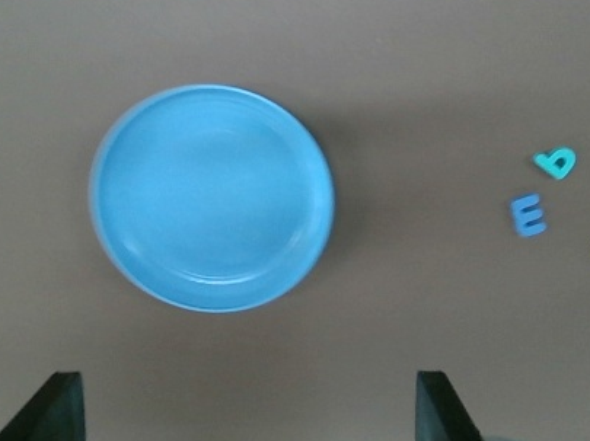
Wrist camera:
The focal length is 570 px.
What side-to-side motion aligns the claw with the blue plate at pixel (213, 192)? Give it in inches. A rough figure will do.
About 2 in to the left.
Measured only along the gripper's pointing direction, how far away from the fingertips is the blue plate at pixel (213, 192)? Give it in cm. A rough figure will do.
About 32 cm.
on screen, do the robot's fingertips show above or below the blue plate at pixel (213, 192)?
In the image, the robot's fingertips are below the blue plate at pixel (213, 192).
